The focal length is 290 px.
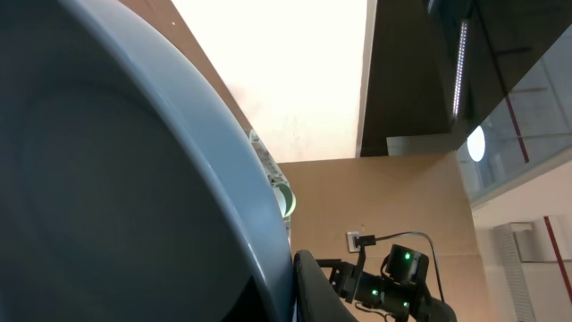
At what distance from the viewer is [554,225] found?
2532 mm

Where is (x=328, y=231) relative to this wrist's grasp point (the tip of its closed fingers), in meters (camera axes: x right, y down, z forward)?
(0.166, 0.243, 1.072)

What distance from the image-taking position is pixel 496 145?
2.905 m

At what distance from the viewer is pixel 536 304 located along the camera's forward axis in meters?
2.647

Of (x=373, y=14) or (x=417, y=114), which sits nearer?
(x=373, y=14)

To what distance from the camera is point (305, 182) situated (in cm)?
126.0

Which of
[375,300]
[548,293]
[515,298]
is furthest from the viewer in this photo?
[515,298]

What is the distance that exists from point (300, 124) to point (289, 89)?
0.188 metres

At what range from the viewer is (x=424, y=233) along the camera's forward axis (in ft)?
3.552

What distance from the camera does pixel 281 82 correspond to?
2.460ft

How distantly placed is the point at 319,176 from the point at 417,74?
0.563m

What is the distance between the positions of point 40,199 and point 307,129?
868 mm

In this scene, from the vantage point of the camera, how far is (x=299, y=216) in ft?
3.976

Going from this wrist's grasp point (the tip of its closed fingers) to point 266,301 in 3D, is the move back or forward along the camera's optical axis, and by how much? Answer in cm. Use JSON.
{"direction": "back", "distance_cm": 3.3}

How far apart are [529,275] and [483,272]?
245.3cm

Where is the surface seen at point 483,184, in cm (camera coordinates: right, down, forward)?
(202.6, 23.0, 296.2)

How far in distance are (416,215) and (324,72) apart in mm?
709

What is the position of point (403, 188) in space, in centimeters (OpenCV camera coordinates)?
(46.6, 10.4, 116.1)

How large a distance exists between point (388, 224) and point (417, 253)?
590mm

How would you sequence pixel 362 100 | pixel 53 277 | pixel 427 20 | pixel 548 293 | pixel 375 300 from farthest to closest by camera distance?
pixel 548 293 > pixel 362 100 > pixel 427 20 > pixel 375 300 > pixel 53 277

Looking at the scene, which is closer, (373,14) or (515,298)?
(373,14)

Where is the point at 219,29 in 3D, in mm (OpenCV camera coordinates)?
(-137, -267, 583)

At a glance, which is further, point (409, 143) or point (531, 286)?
point (531, 286)

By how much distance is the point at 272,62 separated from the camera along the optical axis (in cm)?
68.0

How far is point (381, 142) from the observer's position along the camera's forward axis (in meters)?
1.169

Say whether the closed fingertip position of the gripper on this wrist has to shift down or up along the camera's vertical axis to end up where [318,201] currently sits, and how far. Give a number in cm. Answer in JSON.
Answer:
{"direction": "down", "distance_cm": 13.1}

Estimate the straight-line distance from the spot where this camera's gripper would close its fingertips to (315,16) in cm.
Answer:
57.5
